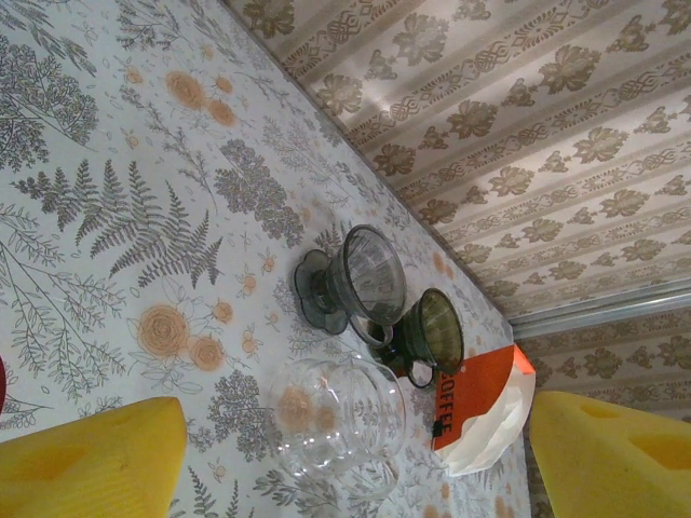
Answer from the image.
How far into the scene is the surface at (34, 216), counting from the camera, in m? around 0.274 m
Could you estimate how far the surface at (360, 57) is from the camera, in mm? around 564 mm
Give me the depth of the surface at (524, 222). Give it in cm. around 76.5 cm
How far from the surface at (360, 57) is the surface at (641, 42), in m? around 0.345 m
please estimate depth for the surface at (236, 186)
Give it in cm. around 42.5 cm
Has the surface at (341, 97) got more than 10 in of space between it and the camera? yes
